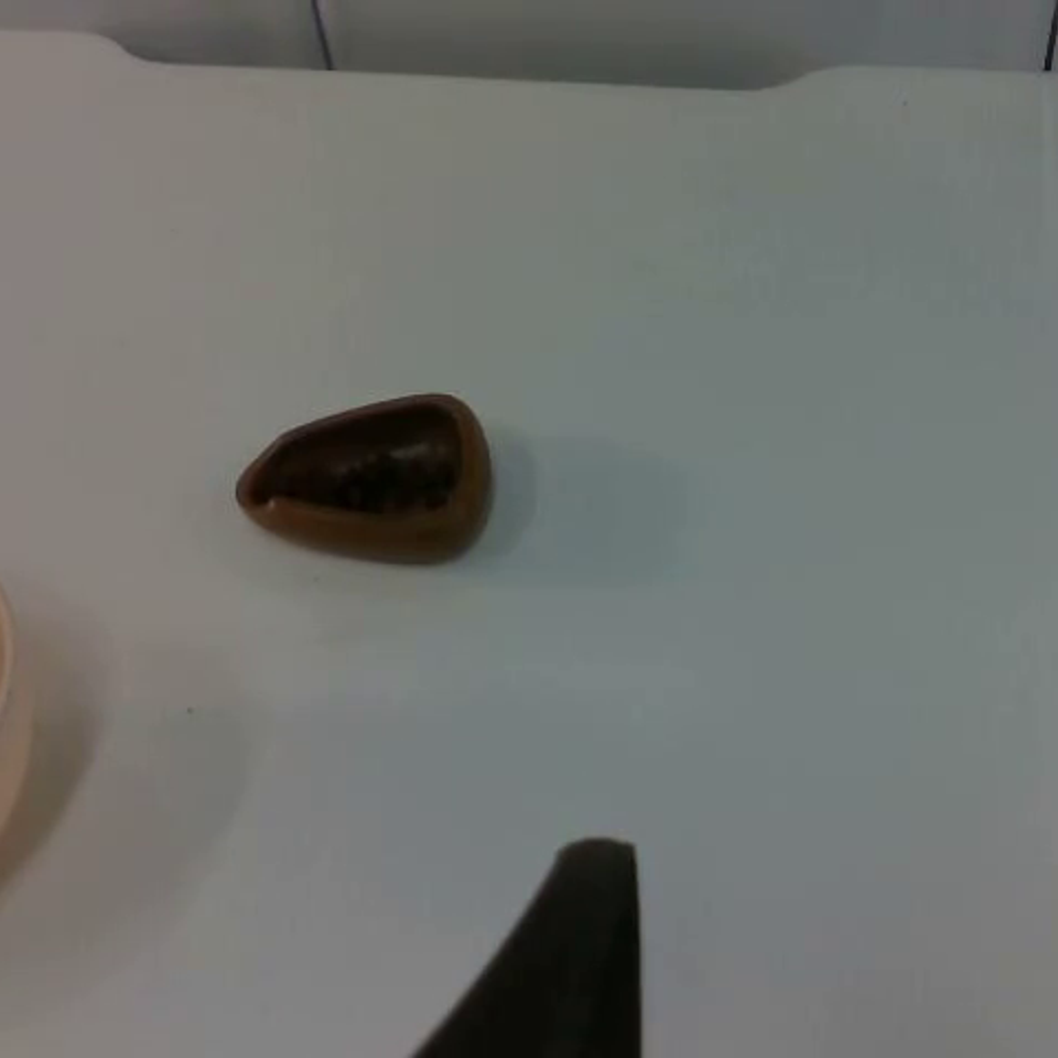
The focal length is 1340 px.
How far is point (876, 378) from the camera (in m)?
0.567
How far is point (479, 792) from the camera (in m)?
0.442
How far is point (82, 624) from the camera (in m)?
0.494
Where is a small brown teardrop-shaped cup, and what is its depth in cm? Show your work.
Pixel: (386, 483)
Opposite edges: (241, 478), (490, 478)
Span in the image = 490 - 241 = 249 px
Actual span ~ 9.3 cm
Depth = focal length * actual span / span in the image = 1340 * 9.3 / 249 = 50.0 cm
